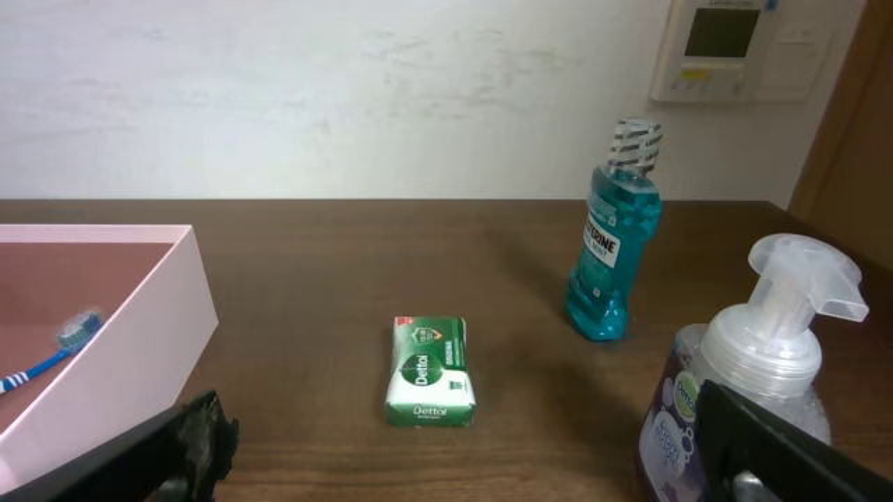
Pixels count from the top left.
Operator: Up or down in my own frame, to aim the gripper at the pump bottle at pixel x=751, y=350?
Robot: down
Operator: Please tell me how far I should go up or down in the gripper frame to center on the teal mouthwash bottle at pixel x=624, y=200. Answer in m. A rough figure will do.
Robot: 0.03 down
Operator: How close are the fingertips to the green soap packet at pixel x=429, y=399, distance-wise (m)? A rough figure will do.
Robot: 0.20
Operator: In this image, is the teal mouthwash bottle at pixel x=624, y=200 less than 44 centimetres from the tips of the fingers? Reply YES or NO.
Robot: YES
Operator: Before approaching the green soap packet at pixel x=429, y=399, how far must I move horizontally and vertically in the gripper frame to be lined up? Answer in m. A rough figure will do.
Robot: 0.01 left, 0.13 down
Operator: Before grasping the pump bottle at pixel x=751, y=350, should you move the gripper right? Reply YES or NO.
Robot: YES
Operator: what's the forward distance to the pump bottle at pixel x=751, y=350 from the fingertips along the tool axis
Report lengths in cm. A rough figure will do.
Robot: 9
